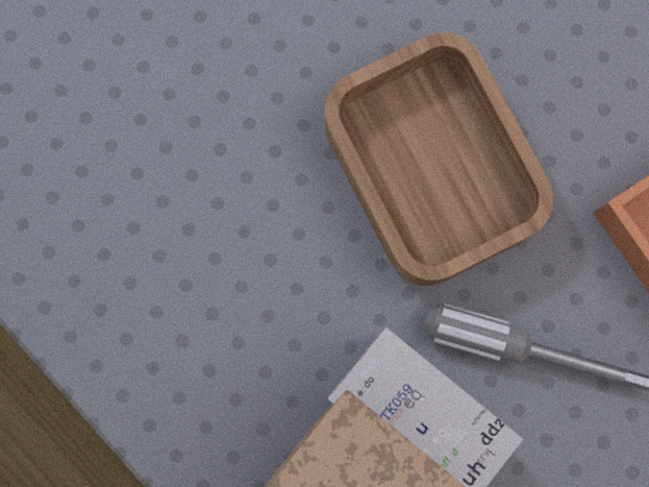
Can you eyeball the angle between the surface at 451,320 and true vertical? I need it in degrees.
approximately 84 deg
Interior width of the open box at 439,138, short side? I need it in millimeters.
approximately 53mm
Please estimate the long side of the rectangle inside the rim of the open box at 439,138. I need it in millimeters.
approximately 74mm
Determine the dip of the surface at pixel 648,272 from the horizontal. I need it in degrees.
approximately 90 deg
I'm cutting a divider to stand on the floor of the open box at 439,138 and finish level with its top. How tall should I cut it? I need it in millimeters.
approximately 19mm
